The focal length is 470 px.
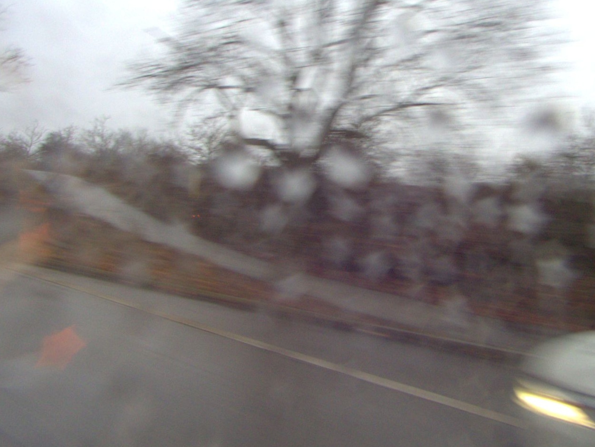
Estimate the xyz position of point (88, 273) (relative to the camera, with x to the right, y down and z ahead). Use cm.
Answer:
(-453, 106, 1076)

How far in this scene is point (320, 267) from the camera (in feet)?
40.9

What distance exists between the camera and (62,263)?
1122 centimetres

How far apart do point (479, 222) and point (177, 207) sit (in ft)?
34.5

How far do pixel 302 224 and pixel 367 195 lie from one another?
3488 mm

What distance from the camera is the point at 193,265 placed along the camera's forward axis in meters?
10.5

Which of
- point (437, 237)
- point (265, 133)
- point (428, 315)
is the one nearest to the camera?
point (428, 315)

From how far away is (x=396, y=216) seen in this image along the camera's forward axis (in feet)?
48.9

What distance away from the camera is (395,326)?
7910 mm

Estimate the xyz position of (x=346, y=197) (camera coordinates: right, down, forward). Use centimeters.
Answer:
(176, -90, 1655)

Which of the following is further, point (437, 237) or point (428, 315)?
point (437, 237)

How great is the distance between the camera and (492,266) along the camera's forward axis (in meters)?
10.9

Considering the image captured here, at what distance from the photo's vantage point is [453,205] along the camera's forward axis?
12.5 m

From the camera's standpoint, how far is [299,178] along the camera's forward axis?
1426 centimetres

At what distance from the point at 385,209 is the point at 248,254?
4.85m

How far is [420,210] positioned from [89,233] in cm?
934

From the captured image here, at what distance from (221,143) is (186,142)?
5489mm

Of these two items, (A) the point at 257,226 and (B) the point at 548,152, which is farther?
(A) the point at 257,226

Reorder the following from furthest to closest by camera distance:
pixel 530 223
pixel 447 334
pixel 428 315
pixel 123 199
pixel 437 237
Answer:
1. pixel 123 199
2. pixel 437 237
3. pixel 530 223
4. pixel 428 315
5. pixel 447 334

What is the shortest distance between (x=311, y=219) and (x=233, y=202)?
286cm

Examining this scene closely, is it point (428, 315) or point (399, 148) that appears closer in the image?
point (428, 315)

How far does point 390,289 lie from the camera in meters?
11.2

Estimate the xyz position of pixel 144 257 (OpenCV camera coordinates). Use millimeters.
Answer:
(-3401, 748, 10950)
